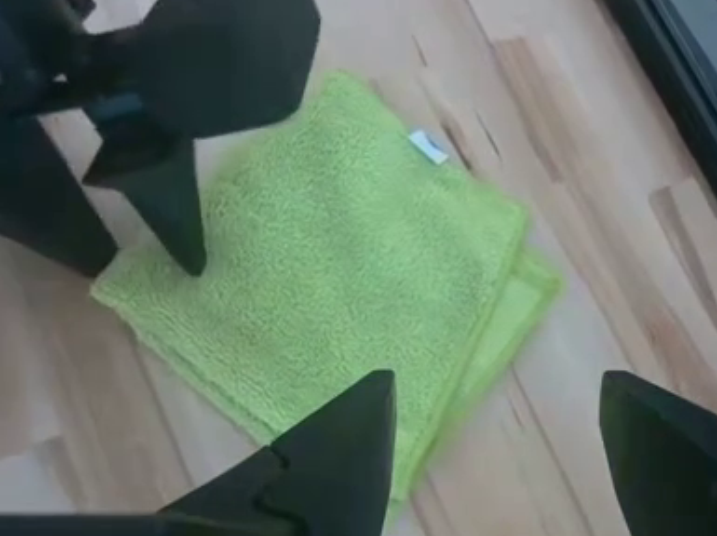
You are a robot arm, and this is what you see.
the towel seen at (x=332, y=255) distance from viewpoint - 28.2 cm
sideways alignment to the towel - 6.2 cm left
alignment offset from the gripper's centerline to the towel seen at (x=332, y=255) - 6.2 cm left; 3.0 cm down
